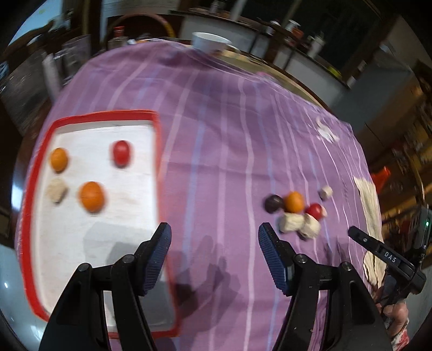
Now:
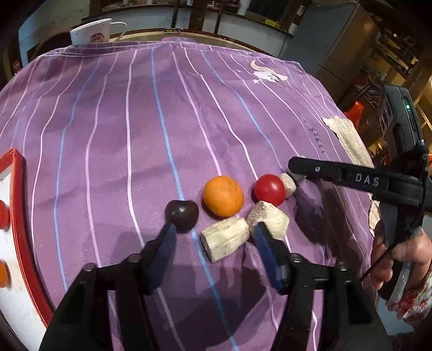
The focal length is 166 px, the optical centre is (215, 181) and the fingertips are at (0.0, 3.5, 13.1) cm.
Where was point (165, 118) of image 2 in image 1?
[268, 147]
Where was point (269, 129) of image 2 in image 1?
[320, 175]
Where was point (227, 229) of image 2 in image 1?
[296, 217]
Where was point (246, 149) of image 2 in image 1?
[306, 183]
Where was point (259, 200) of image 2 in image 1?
[307, 213]
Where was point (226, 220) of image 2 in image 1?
[293, 213]
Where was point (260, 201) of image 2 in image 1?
[307, 214]
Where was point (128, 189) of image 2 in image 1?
[247, 181]
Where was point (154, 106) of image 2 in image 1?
[260, 135]
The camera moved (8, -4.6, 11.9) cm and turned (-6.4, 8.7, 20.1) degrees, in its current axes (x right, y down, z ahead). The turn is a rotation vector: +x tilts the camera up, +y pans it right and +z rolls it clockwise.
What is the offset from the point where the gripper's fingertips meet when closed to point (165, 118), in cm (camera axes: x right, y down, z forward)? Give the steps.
In image 1: (268, 147)
Lens distortion: too large to triangulate
Depth ≈ 17.9 cm
Right of the camera ≈ -5.8 cm
Down from the camera ≈ -7.4 cm
Offset = (right, down, depth) - fingertips = (-5.8, -7.4, 17.9) - (0.0, 3.5, 13.1) = (-5.8, -10.9, 4.8) cm
Between the fingers? no
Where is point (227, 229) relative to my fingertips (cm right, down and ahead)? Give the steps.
In image 1: (296, 217)
Lens distortion: large, but it has little effect on this depth
Without the rotation = (296, 217) rotated by (6.4, -8.7, -20.1) degrees = (270, 173)
Disparity in y = 173 - 229 = -56 px
Pixels from centre = 173 - 181 = -8 px
Depth = (focal length × move down - pixels from centre × move ahead) / disparity = (166 × (-4.6) - (-8) × 11.9) / (-56) = (-763.6 - (-95.2)) / (-56) = -668.4 / (-56) = 11.9 cm
Right of the camera = (x - centre x) × depth / focal length = (227 - 215) × 11.9 / 166 = 0.9 cm
Down from the camera = (y - centre y) × depth / focal length = (229 - 181) × 11.9 / 166 = 3.4 cm
Offset = (right, down, depth) - fingertips = (0.9, 3.4, 11.9) - (0.0, 3.5, 13.1) = (0.9, -0.1, -1.2) cm
Between the fingers? yes
